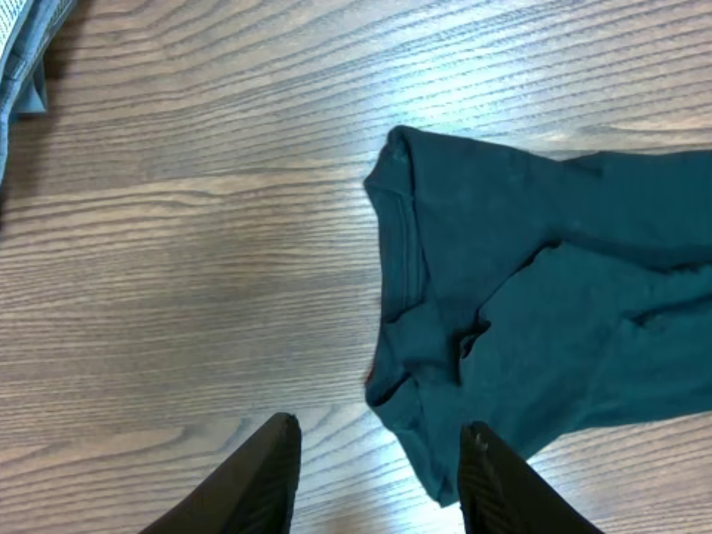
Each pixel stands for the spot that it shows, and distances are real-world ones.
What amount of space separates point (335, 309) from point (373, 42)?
166mm

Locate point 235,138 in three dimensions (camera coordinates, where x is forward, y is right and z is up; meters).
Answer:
(0.297, -0.073, 0.078)

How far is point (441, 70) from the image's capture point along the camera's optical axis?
0.951 ft

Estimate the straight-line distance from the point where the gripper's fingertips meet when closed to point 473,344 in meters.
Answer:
0.224

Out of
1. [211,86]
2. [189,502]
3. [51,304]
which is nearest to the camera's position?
[189,502]

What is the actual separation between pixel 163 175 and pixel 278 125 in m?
0.077

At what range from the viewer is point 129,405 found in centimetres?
32.9

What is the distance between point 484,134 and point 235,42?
0.159 metres

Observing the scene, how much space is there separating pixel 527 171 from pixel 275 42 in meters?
0.172

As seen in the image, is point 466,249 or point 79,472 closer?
point 466,249

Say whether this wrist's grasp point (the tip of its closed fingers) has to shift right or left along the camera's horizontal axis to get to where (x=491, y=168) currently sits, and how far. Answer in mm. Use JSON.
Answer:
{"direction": "right", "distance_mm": 81}

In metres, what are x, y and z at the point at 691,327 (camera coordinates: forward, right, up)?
(0.319, 0.233, -0.042)

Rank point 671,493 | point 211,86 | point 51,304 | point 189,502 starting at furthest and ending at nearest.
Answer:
point 671,493, point 51,304, point 211,86, point 189,502

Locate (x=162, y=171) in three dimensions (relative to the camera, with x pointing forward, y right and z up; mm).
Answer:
(301, -118, 58)

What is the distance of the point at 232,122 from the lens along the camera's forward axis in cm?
29.5

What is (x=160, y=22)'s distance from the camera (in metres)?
0.285

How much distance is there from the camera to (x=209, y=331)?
320 millimetres

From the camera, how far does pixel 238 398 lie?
32.9 centimetres

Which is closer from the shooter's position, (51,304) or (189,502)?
(189,502)

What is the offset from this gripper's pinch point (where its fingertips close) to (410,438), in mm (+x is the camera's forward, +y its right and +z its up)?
(232, 33, -83)

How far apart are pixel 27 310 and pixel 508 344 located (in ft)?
1.016

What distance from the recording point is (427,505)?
1.135 ft

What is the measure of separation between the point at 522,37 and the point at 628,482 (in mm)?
322

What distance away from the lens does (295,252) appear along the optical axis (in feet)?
1.019

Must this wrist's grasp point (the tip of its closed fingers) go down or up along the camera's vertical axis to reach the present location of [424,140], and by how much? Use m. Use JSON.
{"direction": "up", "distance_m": 0.112}

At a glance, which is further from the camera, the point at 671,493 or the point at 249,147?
the point at 671,493

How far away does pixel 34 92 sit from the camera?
25.6 centimetres
